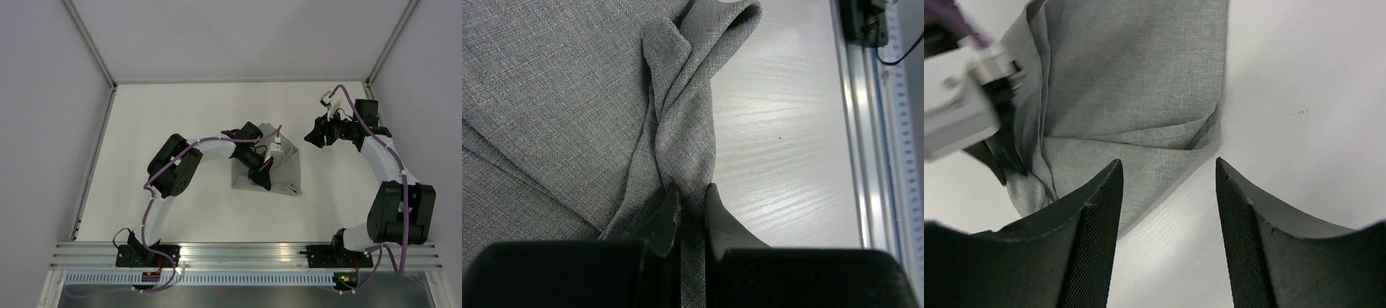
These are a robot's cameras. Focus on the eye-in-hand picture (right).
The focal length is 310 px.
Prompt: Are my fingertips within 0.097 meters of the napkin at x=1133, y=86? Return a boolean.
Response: False

